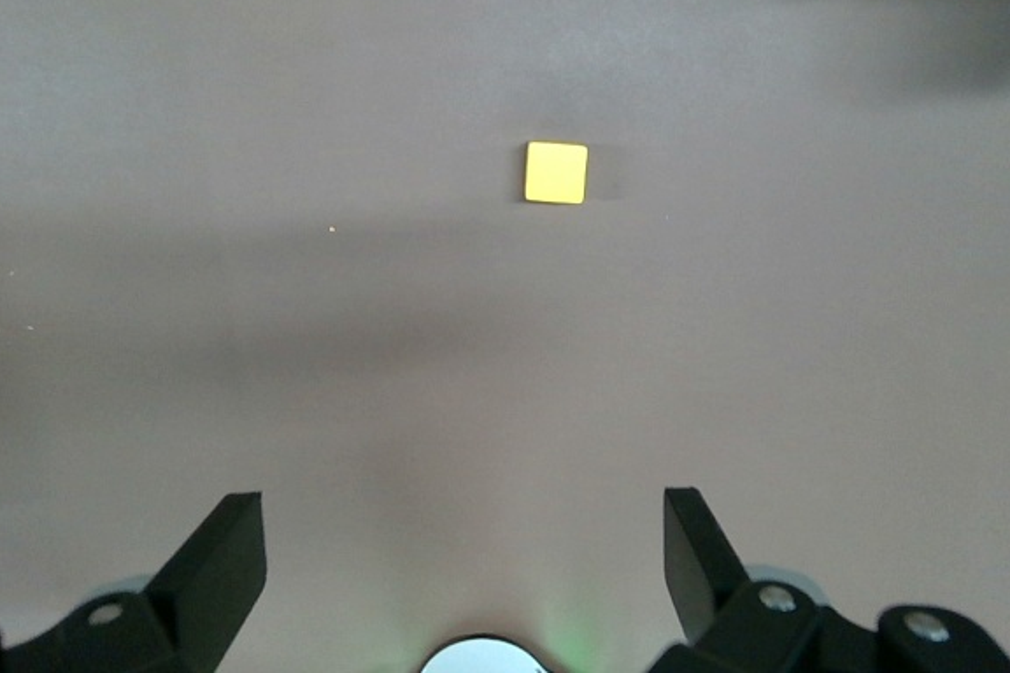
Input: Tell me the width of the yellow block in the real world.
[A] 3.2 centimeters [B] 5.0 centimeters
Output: B
